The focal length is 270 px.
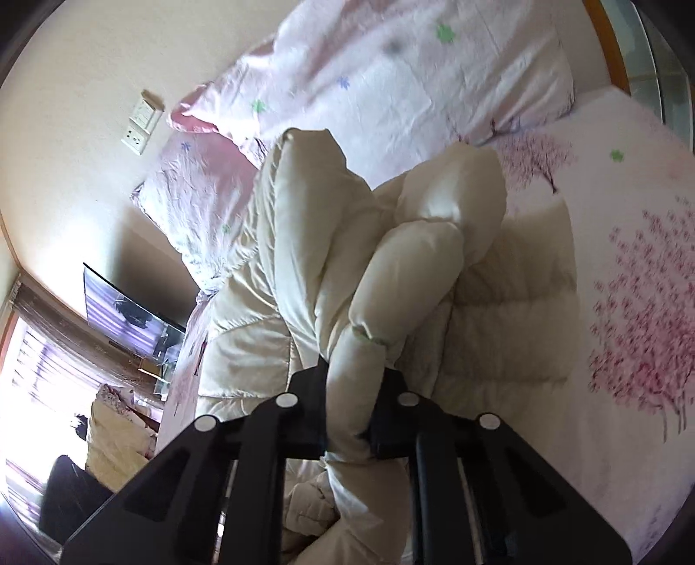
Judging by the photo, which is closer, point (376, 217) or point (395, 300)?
point (395, 300)

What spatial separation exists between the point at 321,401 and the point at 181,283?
1.088m

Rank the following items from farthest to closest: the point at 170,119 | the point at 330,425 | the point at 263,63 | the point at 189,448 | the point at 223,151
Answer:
the point at 223,151 → the point at 170,119 → the point at 263,63 → the point at 330,425 → the point at 189,448

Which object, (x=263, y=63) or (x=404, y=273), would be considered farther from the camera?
(x=263, y=63)

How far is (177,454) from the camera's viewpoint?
0.166ft

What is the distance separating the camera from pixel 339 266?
101mm

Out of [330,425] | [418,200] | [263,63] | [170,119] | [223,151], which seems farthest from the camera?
[223,151]

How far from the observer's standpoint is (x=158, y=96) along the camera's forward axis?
37.5 cm

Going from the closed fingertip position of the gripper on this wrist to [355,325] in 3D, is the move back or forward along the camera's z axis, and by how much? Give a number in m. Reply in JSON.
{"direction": "back", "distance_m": 0.047}

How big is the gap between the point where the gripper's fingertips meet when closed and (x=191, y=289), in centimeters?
104.9

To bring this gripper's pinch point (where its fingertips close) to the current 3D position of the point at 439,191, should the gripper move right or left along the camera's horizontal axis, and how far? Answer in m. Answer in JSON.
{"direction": "right", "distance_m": 0.034}

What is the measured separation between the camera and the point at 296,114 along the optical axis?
11.70 inches

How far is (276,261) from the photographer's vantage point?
0.110m

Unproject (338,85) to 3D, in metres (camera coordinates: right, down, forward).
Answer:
(-0.010, -0.233, 0.249)

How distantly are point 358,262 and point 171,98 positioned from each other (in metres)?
0.630

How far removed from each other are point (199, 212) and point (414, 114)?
1.552 ft

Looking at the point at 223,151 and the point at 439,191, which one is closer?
the point at 439,191

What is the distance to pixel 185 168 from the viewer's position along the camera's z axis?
446 millimetres

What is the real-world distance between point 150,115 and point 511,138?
736mm

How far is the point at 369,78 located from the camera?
0.764 feet

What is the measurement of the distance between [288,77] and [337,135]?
105mm

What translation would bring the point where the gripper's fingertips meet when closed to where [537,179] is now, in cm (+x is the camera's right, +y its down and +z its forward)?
(21.3, -15.4, 9.6)

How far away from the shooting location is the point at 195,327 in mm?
677

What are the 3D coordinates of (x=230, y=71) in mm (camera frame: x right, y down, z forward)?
(-161, -295, 254)

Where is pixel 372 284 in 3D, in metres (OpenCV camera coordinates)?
(0.008, 0.000, 0.085)

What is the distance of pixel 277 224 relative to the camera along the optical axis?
107mm

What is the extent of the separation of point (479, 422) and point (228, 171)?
1.782 ft
